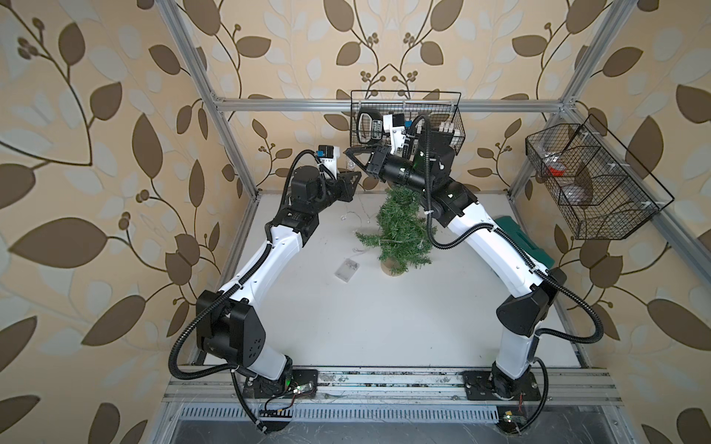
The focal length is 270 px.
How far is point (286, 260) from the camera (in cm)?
54.3
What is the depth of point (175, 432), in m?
0.70
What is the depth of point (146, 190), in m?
0.69
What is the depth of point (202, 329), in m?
0.45
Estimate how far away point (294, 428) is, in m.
0.69
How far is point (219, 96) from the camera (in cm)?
93.1
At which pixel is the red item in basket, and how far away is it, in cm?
(556, 172), 83.6 cm
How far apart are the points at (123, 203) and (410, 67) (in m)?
0.85
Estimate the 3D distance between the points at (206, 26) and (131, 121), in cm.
36.2
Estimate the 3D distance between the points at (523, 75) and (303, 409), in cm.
118.1
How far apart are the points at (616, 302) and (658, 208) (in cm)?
30.0
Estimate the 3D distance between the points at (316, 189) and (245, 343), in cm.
32.6
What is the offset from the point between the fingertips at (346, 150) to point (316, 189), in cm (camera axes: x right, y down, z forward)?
-6.8, 9.0, -1.0
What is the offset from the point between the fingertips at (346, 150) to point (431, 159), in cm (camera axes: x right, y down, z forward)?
16.3, 4.8, -12.7
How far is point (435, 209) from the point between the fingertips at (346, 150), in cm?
24.4
